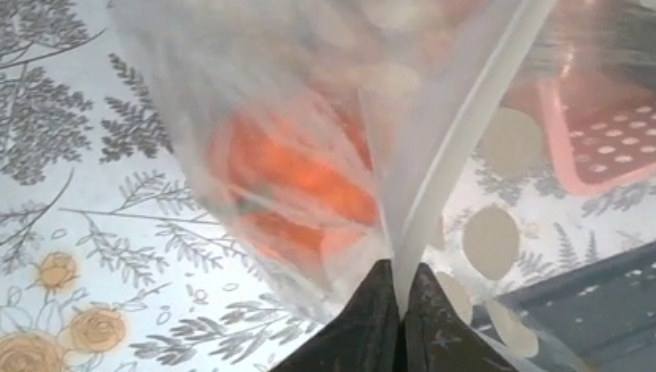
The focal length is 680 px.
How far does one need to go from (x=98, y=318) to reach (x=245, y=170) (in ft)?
0.387

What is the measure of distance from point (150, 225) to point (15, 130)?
0.257 ft

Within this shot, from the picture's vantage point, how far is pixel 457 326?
101 millimetres

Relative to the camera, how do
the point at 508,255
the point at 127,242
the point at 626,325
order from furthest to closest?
1. the point at 626,325
2. the point at 508,255
3. the point at 127,242

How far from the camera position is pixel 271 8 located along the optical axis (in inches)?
13.13

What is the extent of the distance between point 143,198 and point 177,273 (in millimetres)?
46

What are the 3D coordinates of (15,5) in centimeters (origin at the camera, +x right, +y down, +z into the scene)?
(-14.2, -8.3, 33.1)

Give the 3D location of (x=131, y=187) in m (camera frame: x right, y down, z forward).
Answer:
(-0.099, 0.001, 0.364)

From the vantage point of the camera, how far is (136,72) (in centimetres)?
34.8

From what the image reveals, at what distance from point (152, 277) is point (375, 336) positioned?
301 millimetres

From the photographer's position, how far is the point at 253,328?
39.9cm

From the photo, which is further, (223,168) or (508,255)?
(508,255)

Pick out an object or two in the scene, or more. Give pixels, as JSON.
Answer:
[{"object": "zipper", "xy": [482, 70]}]

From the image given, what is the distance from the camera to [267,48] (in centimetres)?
33.7

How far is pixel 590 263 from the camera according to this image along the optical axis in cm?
42.7

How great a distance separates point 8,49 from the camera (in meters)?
0.336

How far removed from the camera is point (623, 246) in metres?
0.428
